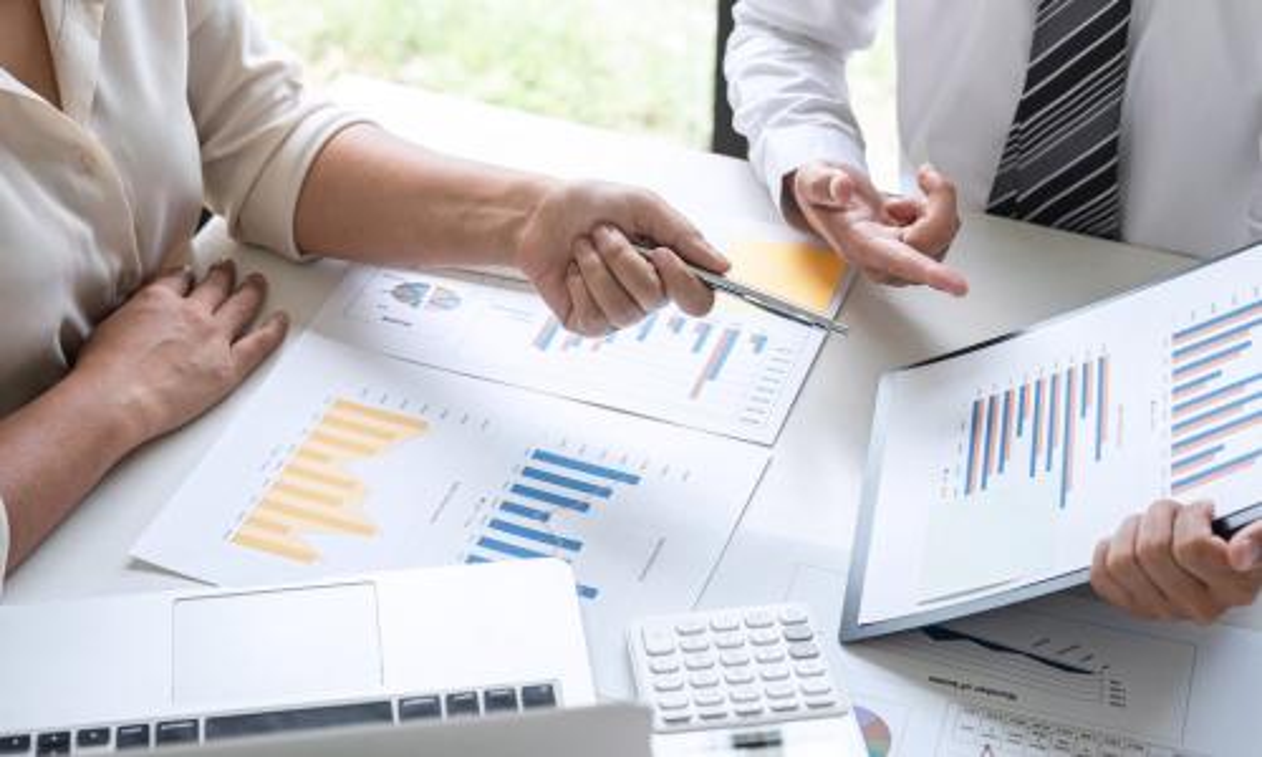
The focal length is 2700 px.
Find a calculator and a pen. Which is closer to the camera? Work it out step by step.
Calculator: pixel (735, 669), depth ≈ 123.6 cm
Pen: pixel (760, 299), depth ≈ 137.3 cm
Compare the depths: 123.6 < 137.3
Answer: calculator
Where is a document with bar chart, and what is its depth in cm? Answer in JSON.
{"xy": [453, 483], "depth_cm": 134.6}
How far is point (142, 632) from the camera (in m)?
1.248
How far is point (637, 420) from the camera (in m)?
1.388
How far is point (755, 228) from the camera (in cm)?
151.3
